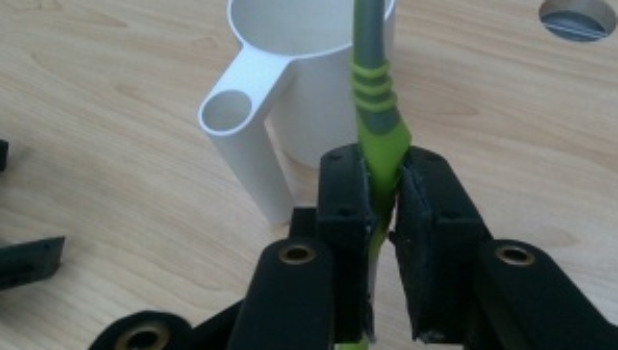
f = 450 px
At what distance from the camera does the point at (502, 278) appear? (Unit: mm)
66 millimetres

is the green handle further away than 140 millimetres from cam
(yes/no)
no

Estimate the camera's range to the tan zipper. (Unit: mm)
tan zipper not visible

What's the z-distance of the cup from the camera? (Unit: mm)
250 millimetres

